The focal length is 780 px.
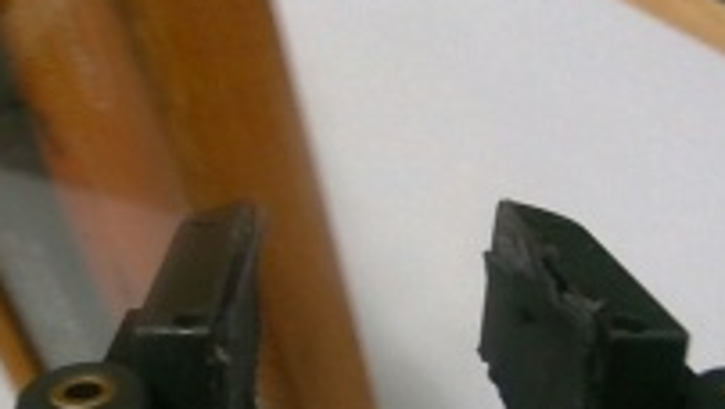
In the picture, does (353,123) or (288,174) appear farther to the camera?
(353,123)

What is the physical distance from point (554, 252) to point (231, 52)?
4.8 centimetres

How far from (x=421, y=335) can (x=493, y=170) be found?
0.100 m

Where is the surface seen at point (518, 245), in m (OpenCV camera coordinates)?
(0.019, 0.005, 0.096)

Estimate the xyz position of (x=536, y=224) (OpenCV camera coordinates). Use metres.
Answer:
(0.021, 0.002, 0.096)

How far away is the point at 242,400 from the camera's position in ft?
0.261

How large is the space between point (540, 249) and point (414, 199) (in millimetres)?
245

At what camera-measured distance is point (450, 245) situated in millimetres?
316

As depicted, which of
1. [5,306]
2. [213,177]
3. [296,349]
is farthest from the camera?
[5,306]

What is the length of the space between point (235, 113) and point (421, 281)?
203mm

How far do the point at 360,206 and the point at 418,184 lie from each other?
2.9cm

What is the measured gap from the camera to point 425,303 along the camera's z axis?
0.963 feet

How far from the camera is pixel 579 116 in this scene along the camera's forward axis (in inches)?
15.17

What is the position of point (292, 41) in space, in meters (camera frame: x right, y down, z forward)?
(-0.038, -0.086, 0.416)

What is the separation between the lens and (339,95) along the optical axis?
38.5 centimetres

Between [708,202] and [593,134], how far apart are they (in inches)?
2.32

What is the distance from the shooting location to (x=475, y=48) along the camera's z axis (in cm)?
42.4

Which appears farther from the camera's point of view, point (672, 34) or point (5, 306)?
point (672, 34)

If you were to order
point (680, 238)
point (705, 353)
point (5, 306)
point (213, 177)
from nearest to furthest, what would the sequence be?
1. point (213, 177)
2. point (5, 306)
3. point (705, 353)
4. point (680, 238)

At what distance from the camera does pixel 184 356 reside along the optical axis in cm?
6.9

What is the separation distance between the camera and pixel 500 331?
0.325 ft

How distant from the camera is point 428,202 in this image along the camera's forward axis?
33.3 cm

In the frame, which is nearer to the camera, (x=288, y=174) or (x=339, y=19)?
(x=288, y=174)
